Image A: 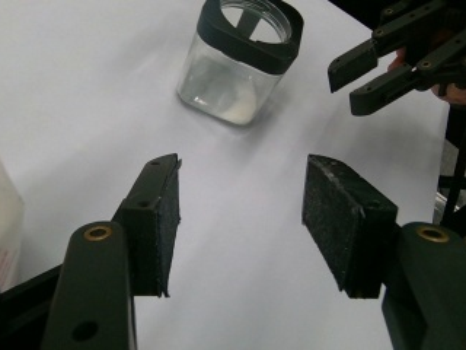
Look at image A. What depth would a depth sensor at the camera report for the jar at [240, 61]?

220 mm

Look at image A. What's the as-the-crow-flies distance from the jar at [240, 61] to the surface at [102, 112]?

112 mm

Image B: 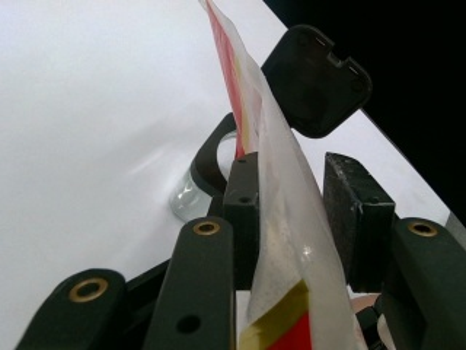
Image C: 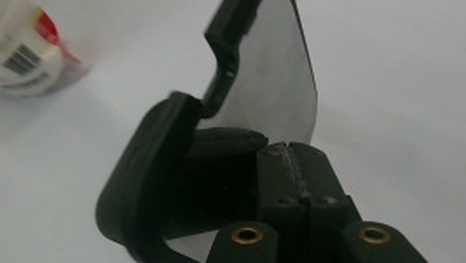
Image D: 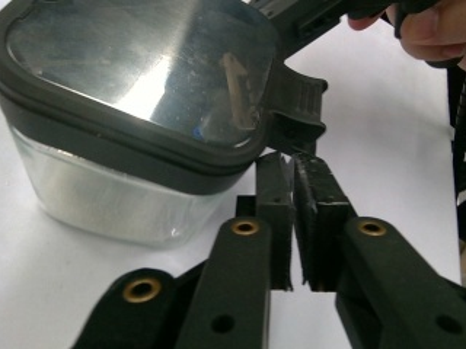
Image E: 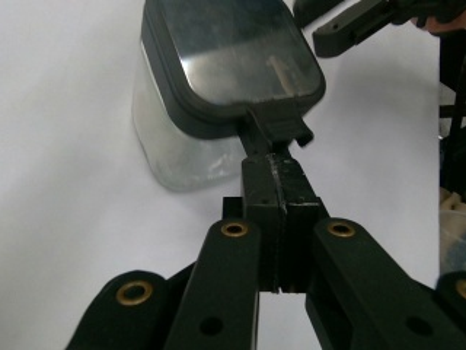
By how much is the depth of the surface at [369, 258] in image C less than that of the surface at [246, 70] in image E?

71 mm

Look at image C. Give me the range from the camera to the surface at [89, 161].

305 mm

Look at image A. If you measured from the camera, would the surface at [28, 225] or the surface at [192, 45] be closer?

the surface at [28, 225]

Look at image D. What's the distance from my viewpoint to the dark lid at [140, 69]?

88 mm

